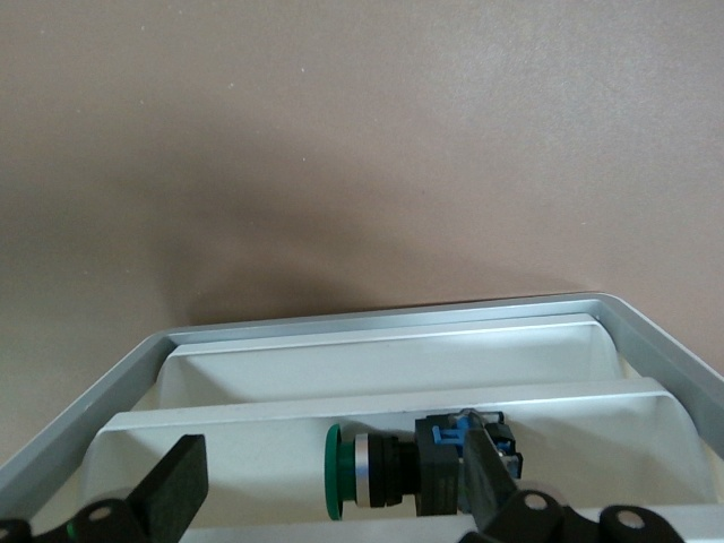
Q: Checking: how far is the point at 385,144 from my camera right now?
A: 23.6 cm
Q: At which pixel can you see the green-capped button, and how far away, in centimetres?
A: 373,471, 16.7 cm
